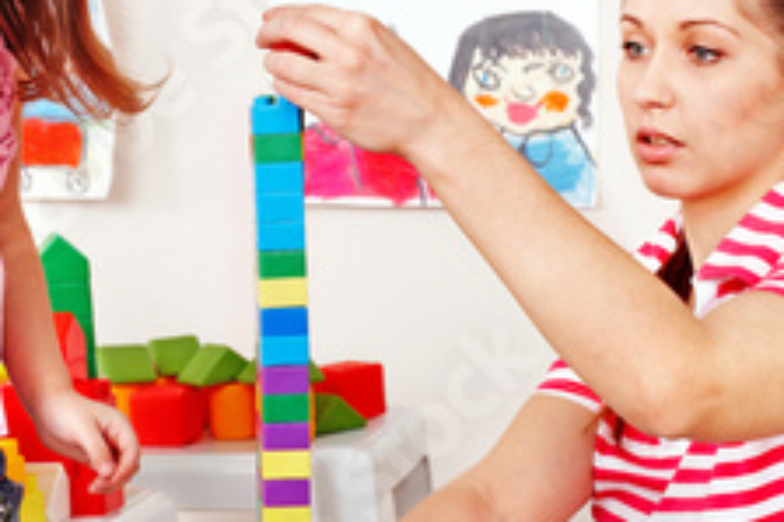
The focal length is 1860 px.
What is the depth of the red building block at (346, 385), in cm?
177.6
